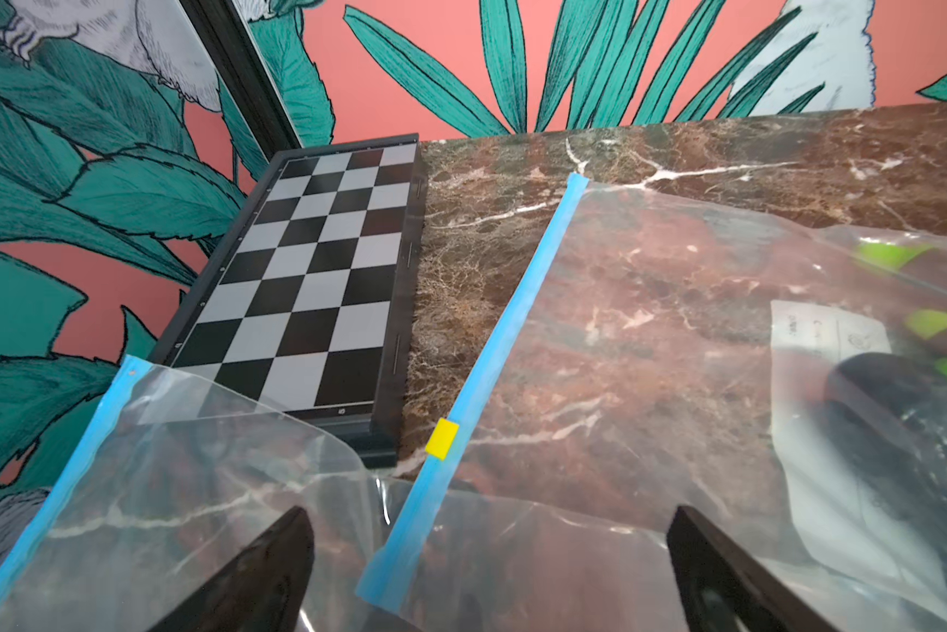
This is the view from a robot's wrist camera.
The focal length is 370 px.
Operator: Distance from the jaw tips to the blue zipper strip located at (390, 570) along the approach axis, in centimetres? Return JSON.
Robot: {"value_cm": 2.9}
